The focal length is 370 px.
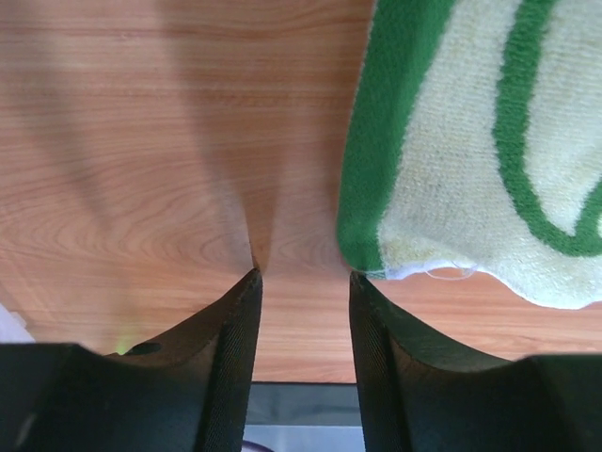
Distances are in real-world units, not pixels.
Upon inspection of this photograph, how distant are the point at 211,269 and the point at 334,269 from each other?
0.164 feet

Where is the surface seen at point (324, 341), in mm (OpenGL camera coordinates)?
(10, -64, -208)

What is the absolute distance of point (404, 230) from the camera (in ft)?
0.405

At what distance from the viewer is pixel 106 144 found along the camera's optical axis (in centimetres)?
10.0

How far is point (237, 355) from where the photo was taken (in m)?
0.095

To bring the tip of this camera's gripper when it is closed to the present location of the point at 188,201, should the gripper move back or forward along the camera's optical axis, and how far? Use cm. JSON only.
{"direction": "back", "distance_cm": 3.2}

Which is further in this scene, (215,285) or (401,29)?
(215,285)

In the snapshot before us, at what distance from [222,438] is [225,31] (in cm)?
8.8

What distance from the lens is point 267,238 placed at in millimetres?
132

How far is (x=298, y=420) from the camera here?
0.337 m

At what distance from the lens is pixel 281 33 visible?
0.076 metres

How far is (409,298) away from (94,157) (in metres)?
0.136

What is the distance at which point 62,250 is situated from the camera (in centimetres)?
13.9

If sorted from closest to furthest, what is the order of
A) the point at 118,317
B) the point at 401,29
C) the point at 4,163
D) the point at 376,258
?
the point at 401,29 < the point at 4,163 < the point at 376,258 < the point at 118,317

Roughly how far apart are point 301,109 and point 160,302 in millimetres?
124

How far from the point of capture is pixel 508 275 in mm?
141

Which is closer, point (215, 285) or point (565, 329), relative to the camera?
point (215, 285)

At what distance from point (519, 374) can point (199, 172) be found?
0.094 m

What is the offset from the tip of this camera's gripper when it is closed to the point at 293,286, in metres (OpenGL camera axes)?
(-0.005, -0.005, -0.011)

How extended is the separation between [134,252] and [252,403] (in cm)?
21.2

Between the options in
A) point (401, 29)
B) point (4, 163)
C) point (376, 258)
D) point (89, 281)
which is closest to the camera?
point (401, 29)

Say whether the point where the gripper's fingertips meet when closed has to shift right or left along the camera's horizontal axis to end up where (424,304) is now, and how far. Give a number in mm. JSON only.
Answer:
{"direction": "right", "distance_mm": 56}

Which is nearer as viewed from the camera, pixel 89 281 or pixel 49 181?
pixel 49 181

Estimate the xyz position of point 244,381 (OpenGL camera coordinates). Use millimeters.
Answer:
(-19, -45, -107)

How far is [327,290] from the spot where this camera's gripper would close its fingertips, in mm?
18

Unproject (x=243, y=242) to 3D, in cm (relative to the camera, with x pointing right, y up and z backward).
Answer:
(-2.3, -0.5, -13.4)

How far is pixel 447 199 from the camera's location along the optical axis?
0.110 meters
